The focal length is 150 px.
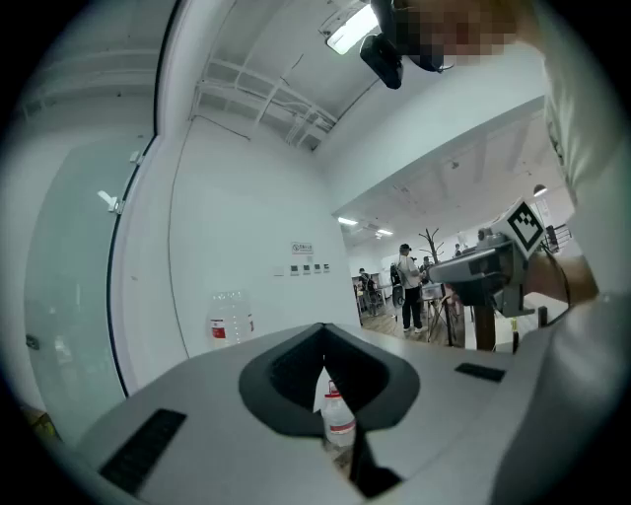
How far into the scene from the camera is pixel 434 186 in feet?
12.933

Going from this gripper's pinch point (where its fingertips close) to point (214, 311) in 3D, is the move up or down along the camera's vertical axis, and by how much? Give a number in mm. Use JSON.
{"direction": "down", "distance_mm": 268}

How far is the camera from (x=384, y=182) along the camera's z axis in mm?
1455

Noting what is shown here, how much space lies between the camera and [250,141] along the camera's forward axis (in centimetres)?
143.3

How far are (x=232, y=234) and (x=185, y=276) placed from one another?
45.9 centimetres

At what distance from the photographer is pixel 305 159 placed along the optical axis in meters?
1.994

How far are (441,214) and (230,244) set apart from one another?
7.150 metres

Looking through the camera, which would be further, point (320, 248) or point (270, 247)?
point (320, 248)

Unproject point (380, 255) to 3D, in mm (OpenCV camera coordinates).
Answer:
(2750, 147, 6193)

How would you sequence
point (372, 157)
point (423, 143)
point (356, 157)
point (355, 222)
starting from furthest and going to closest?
1. point (355, 222)
2. point (356, 157)
3. point (372, 157)
4. point (423, 143)

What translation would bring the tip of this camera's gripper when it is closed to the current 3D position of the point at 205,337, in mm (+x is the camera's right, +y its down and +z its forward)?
(-723, 495, 636)

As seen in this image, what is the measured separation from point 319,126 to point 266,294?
2324 millimetres

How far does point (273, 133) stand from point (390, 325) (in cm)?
462.1

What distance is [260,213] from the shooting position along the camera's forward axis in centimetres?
128.8

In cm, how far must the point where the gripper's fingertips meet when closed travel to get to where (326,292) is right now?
146.2

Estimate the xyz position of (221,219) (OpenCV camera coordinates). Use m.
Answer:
(-0.751, -0.261, 1.038)

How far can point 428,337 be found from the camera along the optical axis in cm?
206.0

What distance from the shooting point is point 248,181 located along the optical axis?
4.230 ft

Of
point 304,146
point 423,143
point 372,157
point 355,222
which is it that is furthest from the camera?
point 355,222

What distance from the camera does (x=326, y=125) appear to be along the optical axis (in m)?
1.794

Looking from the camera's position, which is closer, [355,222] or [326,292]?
[326,292]

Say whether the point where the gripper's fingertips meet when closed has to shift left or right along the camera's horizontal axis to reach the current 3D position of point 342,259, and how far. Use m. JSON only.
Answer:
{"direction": "right", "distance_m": 0.313}

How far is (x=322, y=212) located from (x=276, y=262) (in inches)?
37.67

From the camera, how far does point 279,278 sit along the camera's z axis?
4.042 feet

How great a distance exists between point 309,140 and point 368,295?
5302 mm

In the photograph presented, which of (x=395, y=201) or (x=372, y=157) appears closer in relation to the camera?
(x=372, y=157)

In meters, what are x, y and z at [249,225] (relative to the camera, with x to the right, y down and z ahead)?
(-0.568, -0.231, 1.187)
